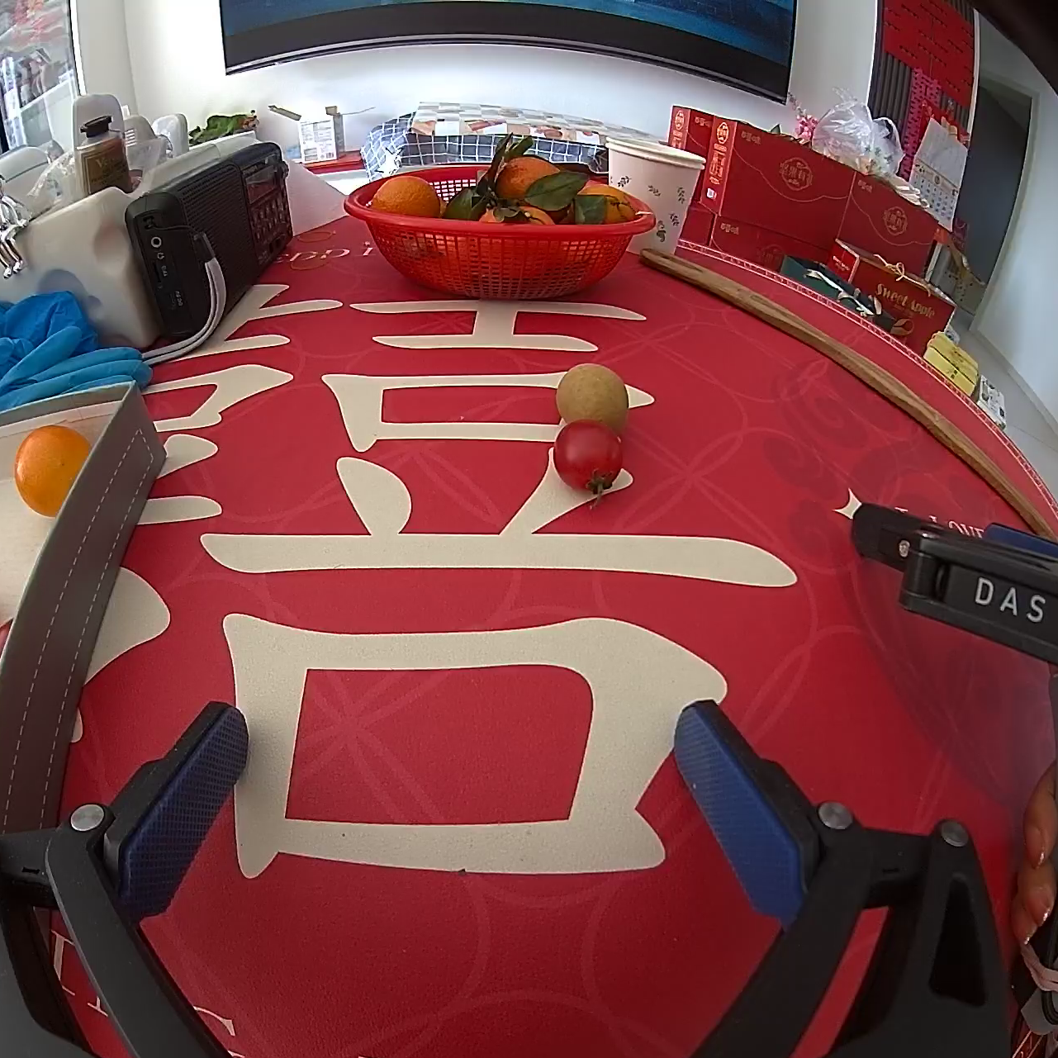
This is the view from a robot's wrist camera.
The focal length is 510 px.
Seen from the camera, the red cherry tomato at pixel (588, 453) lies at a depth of 143 millimetres.
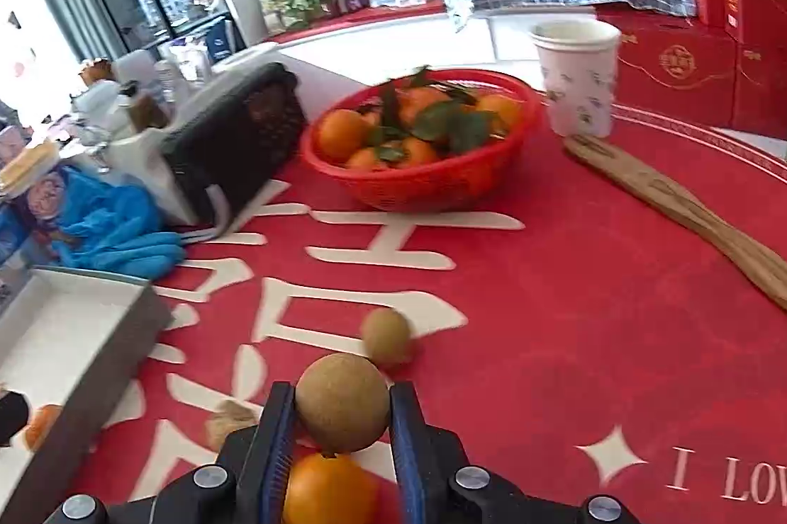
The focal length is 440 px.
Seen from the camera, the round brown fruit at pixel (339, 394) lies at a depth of 107 millimetres.
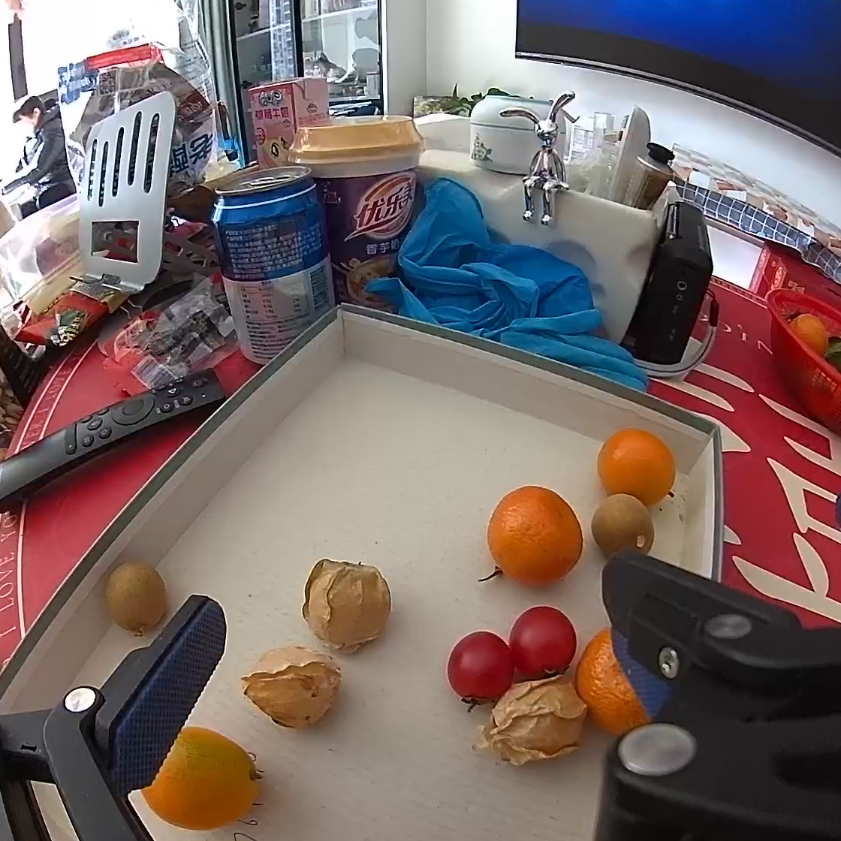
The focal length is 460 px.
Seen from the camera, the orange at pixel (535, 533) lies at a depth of 150 millimetres.
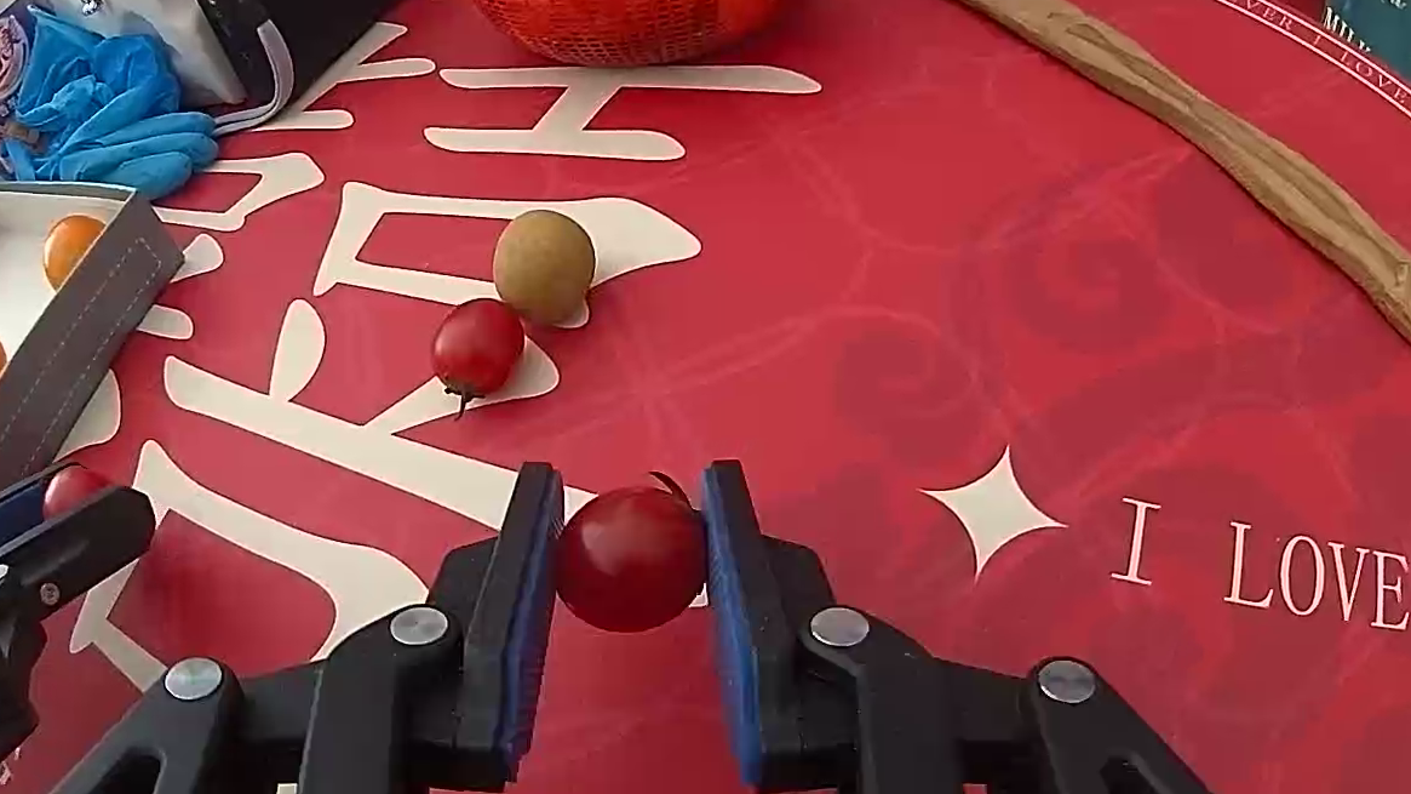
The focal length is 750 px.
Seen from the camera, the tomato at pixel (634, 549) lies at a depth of 103 millimetres.
